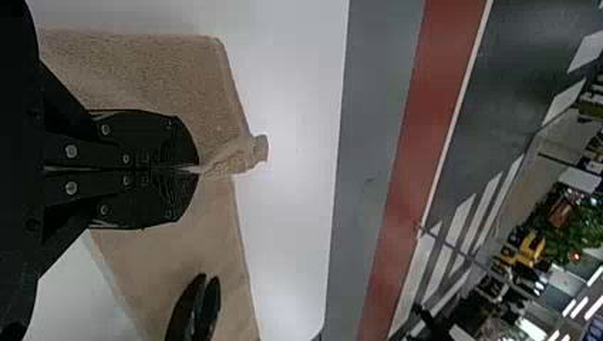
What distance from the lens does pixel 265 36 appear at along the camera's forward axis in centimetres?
37.2

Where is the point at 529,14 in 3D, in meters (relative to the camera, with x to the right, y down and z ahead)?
(2.240, -1.519, 2.994)

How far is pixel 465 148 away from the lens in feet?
11.322

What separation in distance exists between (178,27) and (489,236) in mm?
8019

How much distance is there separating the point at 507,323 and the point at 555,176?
15.645 feet

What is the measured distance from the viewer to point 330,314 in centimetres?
296.2

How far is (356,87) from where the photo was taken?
1.764 meters

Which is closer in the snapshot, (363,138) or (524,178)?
(363,138)

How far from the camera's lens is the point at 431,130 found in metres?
2.665

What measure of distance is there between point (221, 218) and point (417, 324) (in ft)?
22.425

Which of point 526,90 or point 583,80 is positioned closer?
point 526,90

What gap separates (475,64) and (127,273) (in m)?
3.064

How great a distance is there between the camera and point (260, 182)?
475 millimetres

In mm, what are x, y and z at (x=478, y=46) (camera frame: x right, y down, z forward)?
(1485, -1035, 2562)

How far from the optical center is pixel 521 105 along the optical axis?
4.181 meters

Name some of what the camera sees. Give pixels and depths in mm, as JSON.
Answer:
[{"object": "towel", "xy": [171, 70], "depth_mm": 318}]

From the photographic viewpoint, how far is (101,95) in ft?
0.923

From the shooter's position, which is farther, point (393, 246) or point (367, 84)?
point (393, 246)
